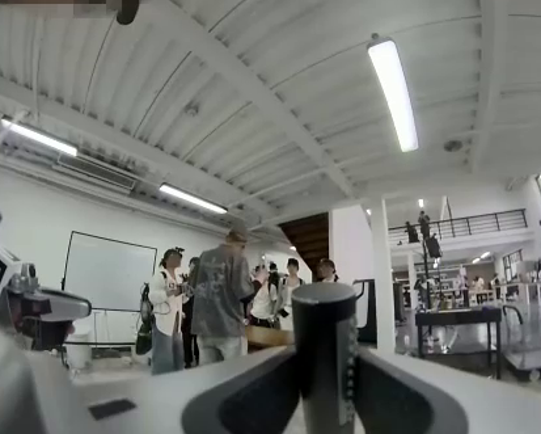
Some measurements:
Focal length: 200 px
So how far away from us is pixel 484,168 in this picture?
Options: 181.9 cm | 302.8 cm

181.9 cm

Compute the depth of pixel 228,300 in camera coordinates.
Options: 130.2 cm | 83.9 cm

130.2 cm

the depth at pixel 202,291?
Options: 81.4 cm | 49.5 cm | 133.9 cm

133.9 cm

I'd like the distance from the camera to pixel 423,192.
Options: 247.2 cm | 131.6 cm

247.2 cm

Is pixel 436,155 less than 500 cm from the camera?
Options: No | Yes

Yes

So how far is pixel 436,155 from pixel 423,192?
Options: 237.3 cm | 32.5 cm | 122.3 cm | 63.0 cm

63.0 cm

